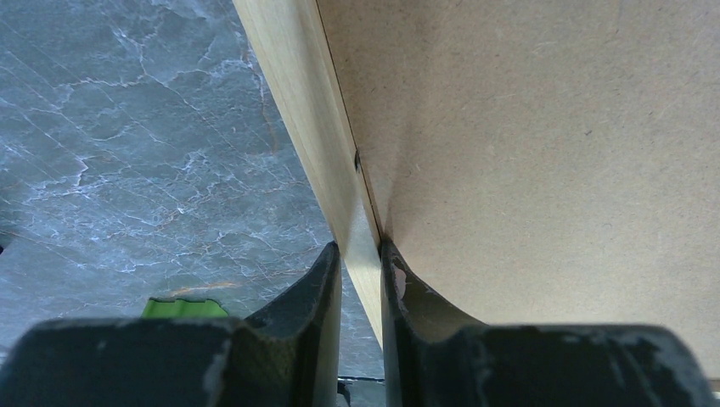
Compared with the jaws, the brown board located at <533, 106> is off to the right.
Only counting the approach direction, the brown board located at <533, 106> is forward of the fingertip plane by 0.6 centimeters.
